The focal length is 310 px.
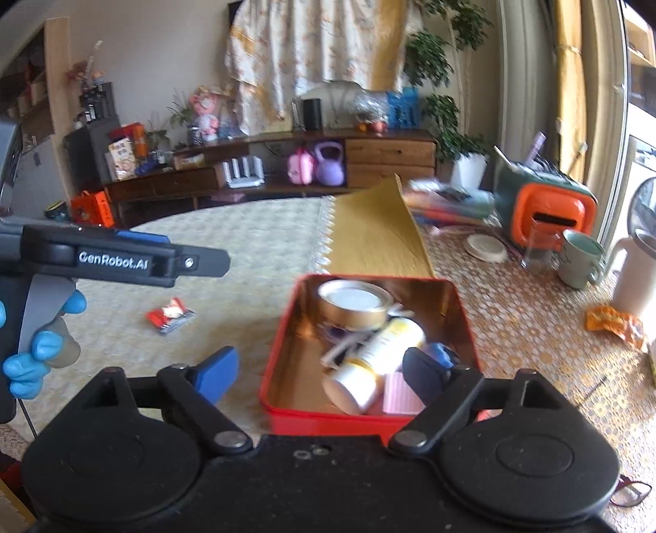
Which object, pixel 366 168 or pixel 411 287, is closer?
pixel 411 287

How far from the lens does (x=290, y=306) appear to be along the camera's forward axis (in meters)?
0.313

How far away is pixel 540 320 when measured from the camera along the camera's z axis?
34.6 cm

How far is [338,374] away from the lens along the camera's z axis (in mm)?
256

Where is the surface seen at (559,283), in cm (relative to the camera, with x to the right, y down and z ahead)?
(40.3, 0.6, 40.5)

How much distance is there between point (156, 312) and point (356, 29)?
1.848m

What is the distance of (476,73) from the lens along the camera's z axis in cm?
128.8

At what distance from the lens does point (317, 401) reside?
0.933 ft

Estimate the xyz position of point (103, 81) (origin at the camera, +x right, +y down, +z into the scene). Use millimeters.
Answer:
(-1953, -1764, 1735)

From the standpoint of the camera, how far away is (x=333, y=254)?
1.679 feet

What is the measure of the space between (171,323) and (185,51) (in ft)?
7.431

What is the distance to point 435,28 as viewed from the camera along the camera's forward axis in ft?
3.946

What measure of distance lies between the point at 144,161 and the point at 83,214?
2.465ft

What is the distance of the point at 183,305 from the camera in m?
0.421

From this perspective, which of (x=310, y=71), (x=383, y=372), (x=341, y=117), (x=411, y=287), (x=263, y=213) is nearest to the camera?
(x=383, y=372)

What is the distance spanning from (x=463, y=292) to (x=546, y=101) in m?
1.506

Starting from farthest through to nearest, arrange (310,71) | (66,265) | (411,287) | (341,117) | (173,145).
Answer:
(173,145)
(341,117)
(310,71)
(411,287)
(66,265)

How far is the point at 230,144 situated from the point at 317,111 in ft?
1.954

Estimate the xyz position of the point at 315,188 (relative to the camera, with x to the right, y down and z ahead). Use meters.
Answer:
(-0.048, -0.544, 1.759)

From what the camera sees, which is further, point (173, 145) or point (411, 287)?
point (173, 145)

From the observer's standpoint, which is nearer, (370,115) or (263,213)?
(263,213)

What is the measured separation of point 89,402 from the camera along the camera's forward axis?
62 mm

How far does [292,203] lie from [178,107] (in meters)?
1.933
